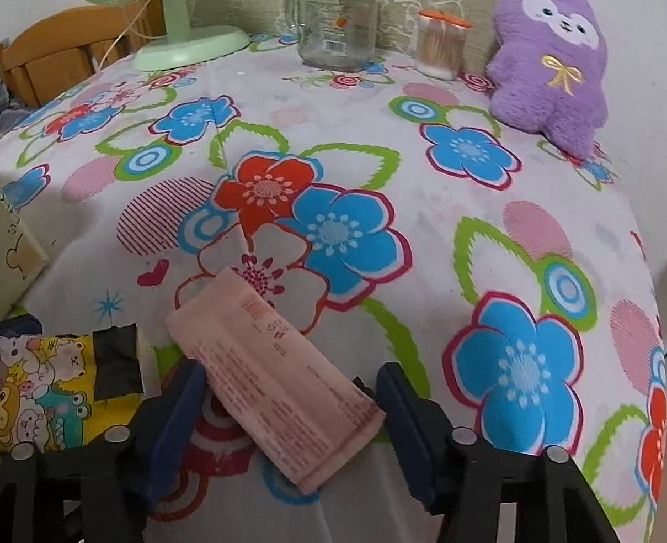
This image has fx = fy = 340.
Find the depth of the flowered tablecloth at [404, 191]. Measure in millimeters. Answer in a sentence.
Measured from the camera, the flowered tablecloth at [404, 191] is 192 mm away.

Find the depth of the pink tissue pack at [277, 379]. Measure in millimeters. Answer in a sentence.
Measured from the camera, the pink tissue pack at [277, 379] is 111 mm away.

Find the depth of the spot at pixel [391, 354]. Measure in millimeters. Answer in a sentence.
Measured from the camera, the spot at pixel [391, 354] is 130 mm away.

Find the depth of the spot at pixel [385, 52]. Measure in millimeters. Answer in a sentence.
Measured from the camera, the spot at pixel [385, 52] is 381 mm away.

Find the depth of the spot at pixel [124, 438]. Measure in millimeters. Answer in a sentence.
Measured from the camera, the spot at pixel [124, 438] is 62 mm away.

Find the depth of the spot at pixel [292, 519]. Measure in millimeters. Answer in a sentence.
Measured from the camera, the spot at pixel [292, 519] is 90 mm away.

